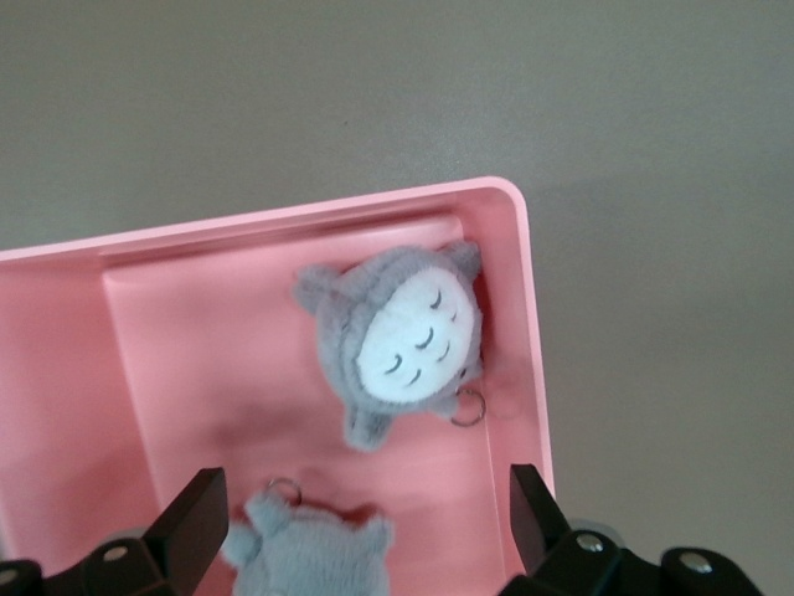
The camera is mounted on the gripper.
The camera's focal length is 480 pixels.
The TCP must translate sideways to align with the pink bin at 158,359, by 5.4 inches to the left.
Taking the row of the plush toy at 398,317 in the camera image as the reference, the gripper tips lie below it.
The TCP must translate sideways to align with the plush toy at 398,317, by 0.4 inches to the right.
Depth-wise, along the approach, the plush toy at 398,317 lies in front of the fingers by 2.7 inches.
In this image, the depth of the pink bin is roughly 11.6 inches.
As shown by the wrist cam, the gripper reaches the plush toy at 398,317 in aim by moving up.
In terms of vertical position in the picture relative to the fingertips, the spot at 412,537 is further down.
